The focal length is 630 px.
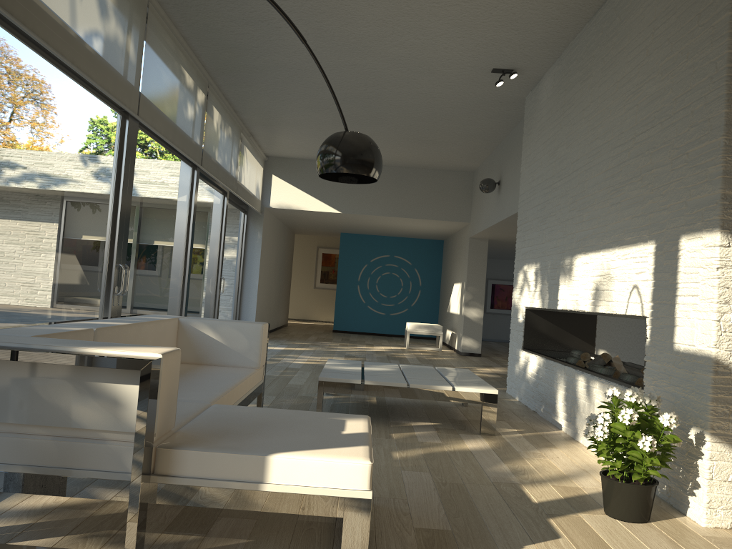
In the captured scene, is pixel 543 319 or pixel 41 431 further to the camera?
pixel 543 319

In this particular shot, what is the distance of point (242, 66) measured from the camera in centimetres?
629

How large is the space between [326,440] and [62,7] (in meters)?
2.90

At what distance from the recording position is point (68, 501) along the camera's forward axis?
2458 millimetres

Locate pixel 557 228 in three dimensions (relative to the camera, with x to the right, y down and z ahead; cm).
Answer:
(155, -31, 512)

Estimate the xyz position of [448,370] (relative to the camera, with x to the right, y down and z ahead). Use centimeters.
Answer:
(69, 87, 528)

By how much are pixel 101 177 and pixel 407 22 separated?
8.53 ft

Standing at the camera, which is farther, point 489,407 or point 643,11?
point 489,407

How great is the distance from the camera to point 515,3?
14.9ft

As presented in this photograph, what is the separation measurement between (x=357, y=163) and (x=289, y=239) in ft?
39.0

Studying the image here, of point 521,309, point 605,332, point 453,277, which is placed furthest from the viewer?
point 453,277

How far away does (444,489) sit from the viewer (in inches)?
118

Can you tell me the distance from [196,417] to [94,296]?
234cm

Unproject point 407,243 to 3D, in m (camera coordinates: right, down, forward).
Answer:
(0.92, -0.50, 13.95)

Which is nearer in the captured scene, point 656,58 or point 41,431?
point 41,431

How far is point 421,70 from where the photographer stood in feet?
19.8

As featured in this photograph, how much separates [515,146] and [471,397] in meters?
4.18

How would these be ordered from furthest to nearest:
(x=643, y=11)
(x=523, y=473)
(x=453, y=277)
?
(x=453, y=277), (x=643, y=11), (x=523, y=473)

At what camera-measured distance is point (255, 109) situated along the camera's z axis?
7.78 metres

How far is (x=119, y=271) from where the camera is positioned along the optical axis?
4.70 metres

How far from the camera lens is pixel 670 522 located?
2.76 m

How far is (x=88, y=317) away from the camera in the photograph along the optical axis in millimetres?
4345

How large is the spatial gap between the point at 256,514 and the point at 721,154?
8.19 feet
